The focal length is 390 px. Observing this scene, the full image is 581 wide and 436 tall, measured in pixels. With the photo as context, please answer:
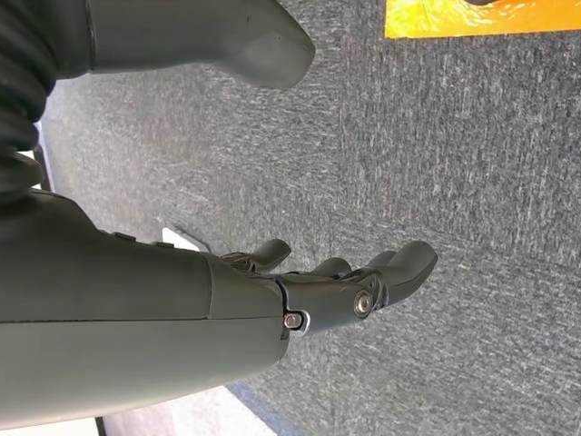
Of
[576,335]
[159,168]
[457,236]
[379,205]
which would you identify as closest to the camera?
[576,335]

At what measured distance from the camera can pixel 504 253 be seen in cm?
53.3

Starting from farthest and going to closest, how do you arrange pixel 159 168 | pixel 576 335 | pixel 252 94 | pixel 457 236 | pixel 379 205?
1. pixel 159 168
2. pixel 252 94
3. pixel 379 205
4. pixel 457 236
5. pixel 576 335

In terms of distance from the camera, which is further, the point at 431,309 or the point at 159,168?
the point at 159,168

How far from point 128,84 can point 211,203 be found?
0.561 m

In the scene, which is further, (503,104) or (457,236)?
(457,236)

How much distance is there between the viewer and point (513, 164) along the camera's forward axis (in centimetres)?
49.8

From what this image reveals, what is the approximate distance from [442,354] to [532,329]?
0.168m

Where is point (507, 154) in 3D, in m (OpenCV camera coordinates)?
(0.292, -0.085, 0.502)

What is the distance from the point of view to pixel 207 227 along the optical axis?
1172 millimetres

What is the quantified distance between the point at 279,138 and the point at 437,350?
0.523 m

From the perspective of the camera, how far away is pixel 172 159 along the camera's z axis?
1.236 meters

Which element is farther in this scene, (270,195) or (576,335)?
(270,195)

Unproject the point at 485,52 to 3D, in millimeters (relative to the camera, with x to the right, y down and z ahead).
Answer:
(257, -218, 494)

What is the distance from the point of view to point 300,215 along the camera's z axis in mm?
848

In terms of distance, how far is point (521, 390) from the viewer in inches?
21.89

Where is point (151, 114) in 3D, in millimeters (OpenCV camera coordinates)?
(-436, -325, 1279)

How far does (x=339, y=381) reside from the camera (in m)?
0.866

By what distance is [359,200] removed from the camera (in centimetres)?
71.2

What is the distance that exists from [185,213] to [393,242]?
2.544 ft

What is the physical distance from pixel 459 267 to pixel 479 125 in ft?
0.711

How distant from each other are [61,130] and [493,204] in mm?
2183

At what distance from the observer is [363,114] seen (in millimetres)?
665
